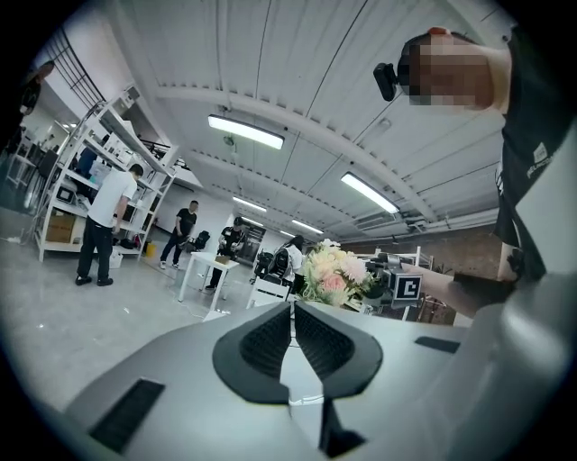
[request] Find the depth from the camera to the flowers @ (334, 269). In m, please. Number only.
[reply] 0.25
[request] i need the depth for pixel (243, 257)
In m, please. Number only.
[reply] 4.71
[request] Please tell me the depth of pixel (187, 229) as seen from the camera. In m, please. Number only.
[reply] 2.53
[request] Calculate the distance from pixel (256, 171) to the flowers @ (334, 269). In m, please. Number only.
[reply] 3.42
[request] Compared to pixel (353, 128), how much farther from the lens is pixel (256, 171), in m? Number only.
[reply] 1.76
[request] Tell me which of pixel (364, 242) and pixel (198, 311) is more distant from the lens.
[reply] pixel (364, 242)
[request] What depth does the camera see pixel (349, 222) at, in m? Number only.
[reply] 3.85
